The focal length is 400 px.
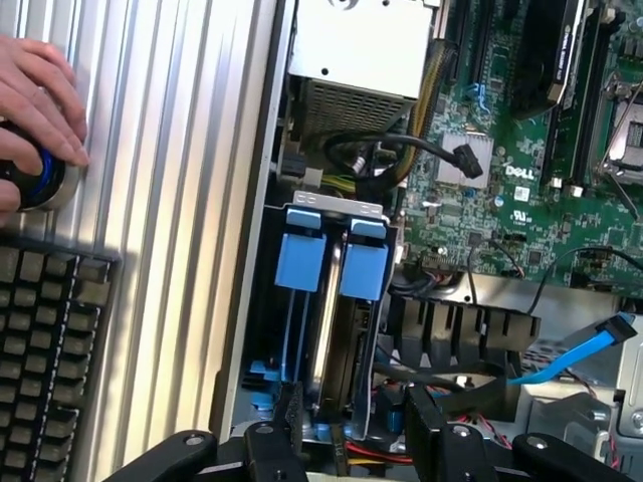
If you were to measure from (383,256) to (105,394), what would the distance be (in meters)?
0.292

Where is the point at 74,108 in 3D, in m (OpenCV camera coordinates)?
(-0.193, -0.107, 0.307)

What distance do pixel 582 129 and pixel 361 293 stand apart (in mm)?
284

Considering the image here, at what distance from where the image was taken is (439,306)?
0.266 meters

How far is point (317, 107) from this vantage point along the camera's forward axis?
0.221 m

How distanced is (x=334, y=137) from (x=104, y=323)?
0.798 ft

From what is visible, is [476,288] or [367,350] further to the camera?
[476,288]

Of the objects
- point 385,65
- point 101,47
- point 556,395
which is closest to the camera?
point 385,65

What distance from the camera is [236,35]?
0.341m

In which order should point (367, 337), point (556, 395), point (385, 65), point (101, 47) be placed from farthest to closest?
point (101, 47) > point (556, 395) > point (367, 337) > point (385, 65)

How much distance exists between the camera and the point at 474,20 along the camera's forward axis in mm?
334

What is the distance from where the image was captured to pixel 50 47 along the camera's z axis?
304 millimetres

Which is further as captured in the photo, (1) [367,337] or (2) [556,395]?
(2) [556,395]

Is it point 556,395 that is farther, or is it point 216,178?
point 216,178

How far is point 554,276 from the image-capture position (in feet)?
1.160

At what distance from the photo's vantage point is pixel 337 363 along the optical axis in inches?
8.01

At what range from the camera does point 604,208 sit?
35.4cm

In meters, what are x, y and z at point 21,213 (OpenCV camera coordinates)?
(-0.252, -0.027, 0.329)

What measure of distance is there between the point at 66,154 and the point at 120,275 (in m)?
0.105

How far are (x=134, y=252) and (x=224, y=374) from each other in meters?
0.206

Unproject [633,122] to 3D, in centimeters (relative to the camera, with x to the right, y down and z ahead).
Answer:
(28.0, -11.1, 35.0)

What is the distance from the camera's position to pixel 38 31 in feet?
1.068

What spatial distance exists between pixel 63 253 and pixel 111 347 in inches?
3.60
